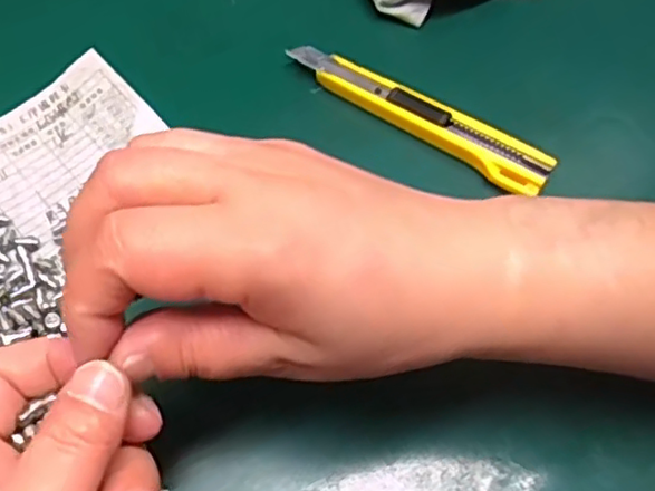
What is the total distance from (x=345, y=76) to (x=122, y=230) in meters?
0.185

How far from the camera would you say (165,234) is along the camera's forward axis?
178 millimetres

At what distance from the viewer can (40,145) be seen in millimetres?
309

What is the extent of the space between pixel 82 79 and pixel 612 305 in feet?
0.793

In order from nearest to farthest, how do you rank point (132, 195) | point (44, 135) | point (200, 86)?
1. point (132, 195)
2. point (44, 135)
3. point (200, 86)

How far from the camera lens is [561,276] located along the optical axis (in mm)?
212

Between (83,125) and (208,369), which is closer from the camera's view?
(208,369)

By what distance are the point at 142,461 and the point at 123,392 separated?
0.080 ft

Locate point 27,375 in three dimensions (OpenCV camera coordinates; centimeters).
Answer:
(-8.9, 3.9, 20.5)

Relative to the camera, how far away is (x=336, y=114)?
34.1cm

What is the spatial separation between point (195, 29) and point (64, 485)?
0.260 metres

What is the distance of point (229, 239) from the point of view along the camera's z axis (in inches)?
7.03

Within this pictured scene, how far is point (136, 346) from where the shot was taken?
19.5cm

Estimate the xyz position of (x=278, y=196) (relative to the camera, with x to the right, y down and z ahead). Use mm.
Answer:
(-13, -13, 187)

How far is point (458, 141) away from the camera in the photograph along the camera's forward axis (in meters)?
0.319

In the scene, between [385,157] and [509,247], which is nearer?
[509,247]

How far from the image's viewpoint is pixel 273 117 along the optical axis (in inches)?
13.67

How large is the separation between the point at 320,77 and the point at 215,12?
0.077 metres

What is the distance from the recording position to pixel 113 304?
0.613 ft

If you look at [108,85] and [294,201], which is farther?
[108,85]

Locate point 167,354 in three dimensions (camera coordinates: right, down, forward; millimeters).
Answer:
(-45, 30, 197)

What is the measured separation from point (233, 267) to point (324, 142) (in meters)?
0.177

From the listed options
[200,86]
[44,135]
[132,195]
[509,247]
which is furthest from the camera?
[200,86]
